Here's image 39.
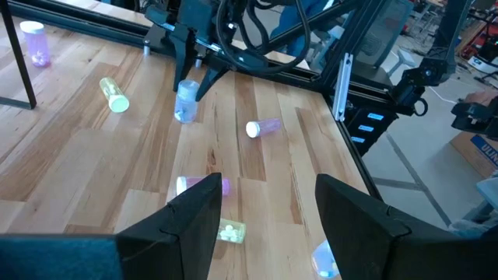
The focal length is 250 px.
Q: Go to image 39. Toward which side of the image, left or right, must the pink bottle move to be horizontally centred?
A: Right.
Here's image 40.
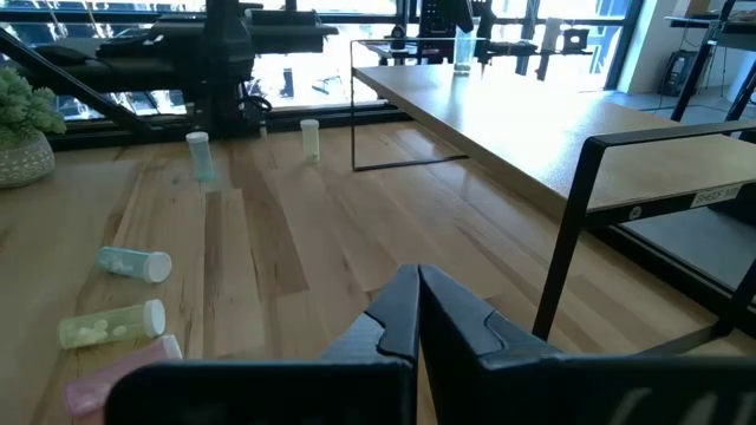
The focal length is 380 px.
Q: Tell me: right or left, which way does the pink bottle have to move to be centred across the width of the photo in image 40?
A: Right.
